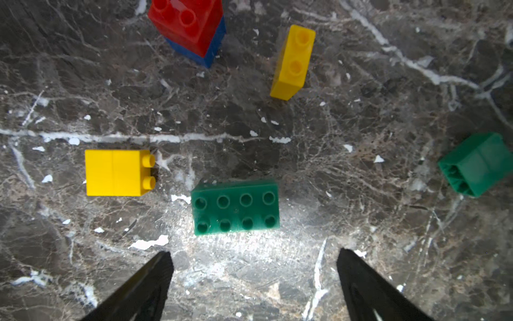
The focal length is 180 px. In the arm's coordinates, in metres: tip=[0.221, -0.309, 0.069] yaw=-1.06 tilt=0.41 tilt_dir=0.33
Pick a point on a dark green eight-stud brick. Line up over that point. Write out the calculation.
Dark green eight-stud brick: at (236, 206)
Spot straight below the gripper: (248, 228)
Error right in the picture ≈ -0.009 m
Error up in the picture ≈ 0.014 m
Picture right, in the arm's axes = (cos(yaw), sin(yaw)) = (cos(-1.06), sin(-1.06)) = (0.489, -0.872)
Picture up, in the arm's axes = (-sin(yaw), cos(yaw)) = (0.872, 0.489)
Move = error right × picture right + error up × picture up = -0.009 × (0.489, -0.872) + 0.014 × (0.872, 0.489) = (0.008, 0.015) m
Goal = tip + move = (0.221, -0.309) + (0.008, 0.015) = (0.229, -0.294) m
Length of the move = √(0.008² + 0.015²) = 0.017 m
Lined up before the move (within 0.02 m)? 0.017 < 0.02, so yes
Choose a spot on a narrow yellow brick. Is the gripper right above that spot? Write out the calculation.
Narrow yellow brick: at (293, 62)
Spot straight below the gripper: (248, 228)
Error right in the picture ≈ 0.025 m
Error up in the picture ≈ 0.100 m
Picture right, in the arm's axes = (cos(yaw), sin(yaw)) = (cos(-1.06), sin(-1.06)) = (0.489, -0.872)
Picture up, in the arm's axes = (-sin(yaw), cos(yaw)) = (0.872, 0.489)
Move = error right × picture right + error up × picture up = 0.025 × (0.489, -0.872) + 0.100 × (0.872, 0.489) = (0.099, 0.027) m
Goal = tip + move = (0.221, -0.309) + (0.099, 0.027) = (0.320, -0.282) m
Length of the move = √(0.099² + 0.027²) = 0.103 m
Lined up (within 0.02 m)? 0.103 ≥ 0.02, so no
